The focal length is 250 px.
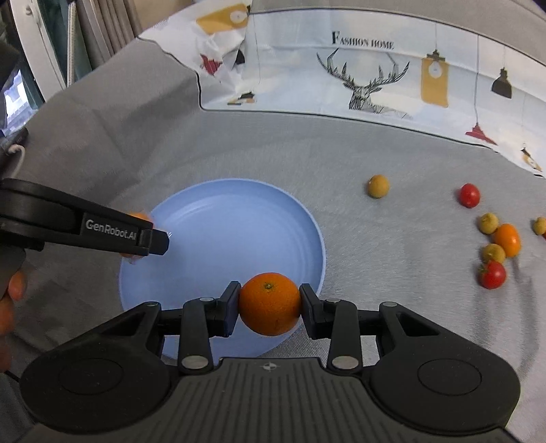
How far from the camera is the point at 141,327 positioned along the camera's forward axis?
0.07m

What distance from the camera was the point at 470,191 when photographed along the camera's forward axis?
0.25 m

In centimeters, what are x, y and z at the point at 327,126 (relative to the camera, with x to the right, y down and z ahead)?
(9.0, -16.4, 38.0)

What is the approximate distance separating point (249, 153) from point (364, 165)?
0.16m

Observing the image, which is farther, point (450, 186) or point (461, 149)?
point (461, 149)

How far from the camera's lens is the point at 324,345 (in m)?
0.19

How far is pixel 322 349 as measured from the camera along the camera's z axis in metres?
0.19

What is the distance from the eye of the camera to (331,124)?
1.251 feet

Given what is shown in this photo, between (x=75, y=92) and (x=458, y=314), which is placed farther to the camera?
(x=75, y=92)

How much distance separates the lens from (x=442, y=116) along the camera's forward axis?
0.38 meters

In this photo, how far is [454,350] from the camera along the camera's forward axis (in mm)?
52

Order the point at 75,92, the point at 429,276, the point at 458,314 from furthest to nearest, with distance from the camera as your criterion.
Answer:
the point at 75,92, the point at 429,276, the point at 458,314

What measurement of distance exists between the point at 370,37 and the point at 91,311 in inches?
24.80

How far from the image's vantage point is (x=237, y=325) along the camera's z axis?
202mm

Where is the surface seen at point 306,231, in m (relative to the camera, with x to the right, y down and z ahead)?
(0.033, 0.003, 0.240)

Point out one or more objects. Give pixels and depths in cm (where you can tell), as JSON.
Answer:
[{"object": "kumquat", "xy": [507, 239]}, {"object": "bare orange", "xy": [270, 303], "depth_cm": 11.9}]

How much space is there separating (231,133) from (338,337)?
37.9 centimetres

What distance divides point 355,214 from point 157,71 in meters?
0.37
